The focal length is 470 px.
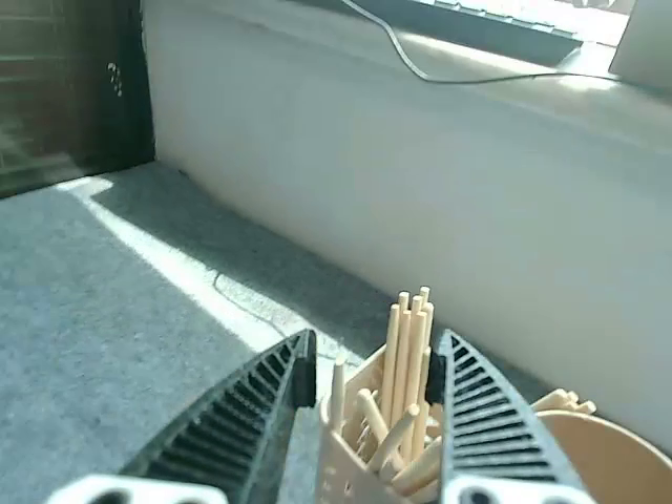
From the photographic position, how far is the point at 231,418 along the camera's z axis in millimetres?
93

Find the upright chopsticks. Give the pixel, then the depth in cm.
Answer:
(407, 352), 23.2 cm

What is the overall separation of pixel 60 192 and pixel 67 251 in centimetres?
13.9

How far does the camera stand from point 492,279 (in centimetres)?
44.7

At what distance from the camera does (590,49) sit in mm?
340

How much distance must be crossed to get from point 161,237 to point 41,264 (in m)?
0.12

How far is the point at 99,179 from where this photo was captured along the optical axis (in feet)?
2.15

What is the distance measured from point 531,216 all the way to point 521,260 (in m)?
0.04

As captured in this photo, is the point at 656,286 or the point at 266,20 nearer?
the point at 656,286

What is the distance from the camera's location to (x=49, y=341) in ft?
1.36

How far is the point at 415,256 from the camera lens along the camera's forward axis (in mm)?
492

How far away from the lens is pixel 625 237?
1.177ft

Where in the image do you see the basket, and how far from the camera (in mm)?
[351,462], 200 mm

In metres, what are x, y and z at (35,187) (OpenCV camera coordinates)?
(-0.403, -0.084, 0.612)

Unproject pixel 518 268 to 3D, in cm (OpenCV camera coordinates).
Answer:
(15.3, 1.4, 42.5)

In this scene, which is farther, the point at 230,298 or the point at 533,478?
the point at 230,298

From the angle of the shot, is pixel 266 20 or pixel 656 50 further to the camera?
pixel 266 20

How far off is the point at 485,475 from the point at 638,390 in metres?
0.40

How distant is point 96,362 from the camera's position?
404 mm
